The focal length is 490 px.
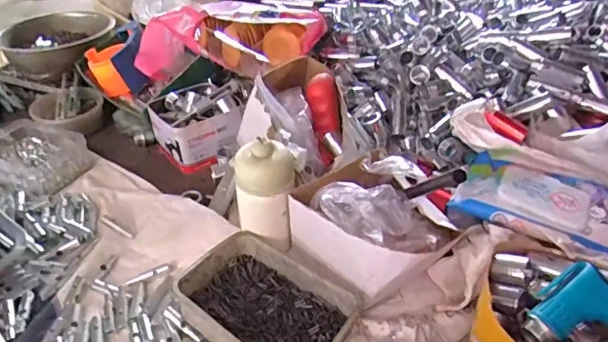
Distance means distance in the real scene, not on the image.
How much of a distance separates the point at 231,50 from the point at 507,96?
0.415m

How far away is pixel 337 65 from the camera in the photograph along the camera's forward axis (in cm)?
78.9

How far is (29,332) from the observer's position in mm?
518

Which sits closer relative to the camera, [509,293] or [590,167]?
[509,293]

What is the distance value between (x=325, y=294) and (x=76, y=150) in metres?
0.480

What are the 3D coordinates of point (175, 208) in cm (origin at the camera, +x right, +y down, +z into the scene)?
(-16.6, 4.8, 63.4)

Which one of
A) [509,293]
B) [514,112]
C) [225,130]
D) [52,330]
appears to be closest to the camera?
[509,293]

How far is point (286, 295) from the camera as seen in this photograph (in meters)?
0.545

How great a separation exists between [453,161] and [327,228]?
0.768ft

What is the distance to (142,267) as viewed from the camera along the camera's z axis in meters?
0.592

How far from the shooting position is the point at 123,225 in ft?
2.152

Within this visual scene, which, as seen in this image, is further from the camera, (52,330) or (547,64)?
(547,64)

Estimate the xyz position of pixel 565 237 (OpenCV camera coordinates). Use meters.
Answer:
(0.270, 0.069, 0.507)

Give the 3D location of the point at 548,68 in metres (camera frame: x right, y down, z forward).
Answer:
(0.345, -0.145, 0.693)

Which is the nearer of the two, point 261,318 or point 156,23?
point 261,318

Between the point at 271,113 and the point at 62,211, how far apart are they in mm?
314

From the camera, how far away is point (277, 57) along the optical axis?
773 mm

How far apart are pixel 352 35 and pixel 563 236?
467mm

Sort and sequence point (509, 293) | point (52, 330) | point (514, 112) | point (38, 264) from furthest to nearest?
point (514, 112), point (38, 264), point (52, 330), point (509, 293)

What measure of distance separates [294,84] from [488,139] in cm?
27.0

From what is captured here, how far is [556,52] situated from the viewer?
0.713 metres

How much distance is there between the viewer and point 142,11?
0.955 meters

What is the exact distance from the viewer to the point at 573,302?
42.3cm
